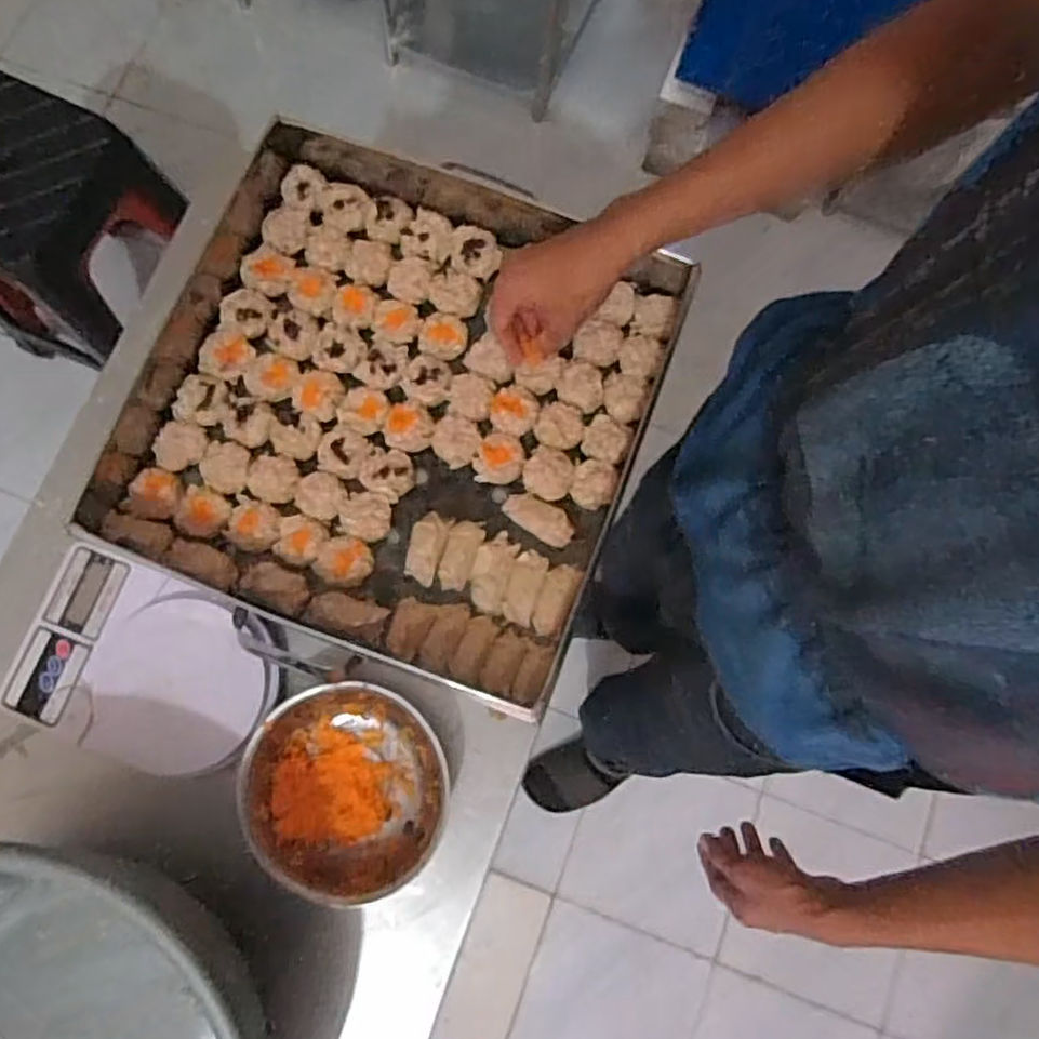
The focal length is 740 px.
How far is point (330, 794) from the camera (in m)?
0.572
